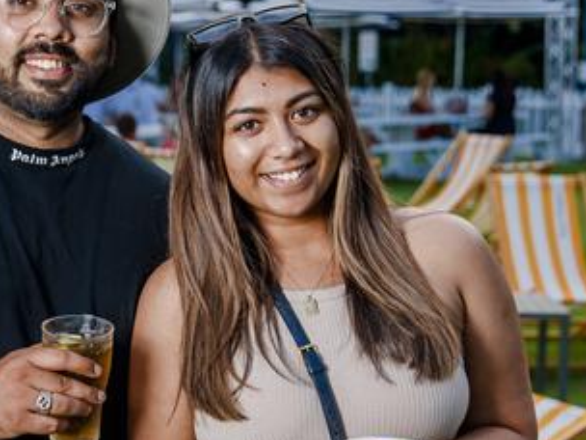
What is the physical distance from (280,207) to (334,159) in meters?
0.13

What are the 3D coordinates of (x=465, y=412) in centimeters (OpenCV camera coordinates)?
(30, 34, 216)

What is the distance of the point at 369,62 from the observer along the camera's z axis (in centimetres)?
1771

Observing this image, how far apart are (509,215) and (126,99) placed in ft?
19.9

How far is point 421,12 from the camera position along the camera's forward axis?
15.4 m

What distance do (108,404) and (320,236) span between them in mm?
487

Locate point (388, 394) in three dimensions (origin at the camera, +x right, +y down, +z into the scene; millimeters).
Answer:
(159, 293, 2061)

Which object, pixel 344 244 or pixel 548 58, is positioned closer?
pixel 344 244

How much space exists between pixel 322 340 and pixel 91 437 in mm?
440

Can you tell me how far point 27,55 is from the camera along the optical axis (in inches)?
80.8

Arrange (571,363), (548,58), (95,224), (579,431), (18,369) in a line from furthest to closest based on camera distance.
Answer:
(548,58) → (571,363) → (579,431) → (95,224) → (18,369)

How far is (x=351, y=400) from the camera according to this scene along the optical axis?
2057mm

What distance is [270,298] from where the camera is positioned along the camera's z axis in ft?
6.96

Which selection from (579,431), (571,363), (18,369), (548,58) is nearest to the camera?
(18,369)

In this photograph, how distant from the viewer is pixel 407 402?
6.77 feet

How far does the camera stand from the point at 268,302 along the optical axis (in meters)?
2.12

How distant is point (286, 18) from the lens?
2.24 meters

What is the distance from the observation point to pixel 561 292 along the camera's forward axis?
6.88 metres

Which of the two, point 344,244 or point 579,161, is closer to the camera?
point 344,244

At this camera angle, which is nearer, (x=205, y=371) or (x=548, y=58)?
(x=205, y=371)

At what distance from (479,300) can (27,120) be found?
851 mm

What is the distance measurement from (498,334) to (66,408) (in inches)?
32.3

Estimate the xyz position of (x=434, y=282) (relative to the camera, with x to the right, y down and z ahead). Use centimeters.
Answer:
(25, 11, 216)
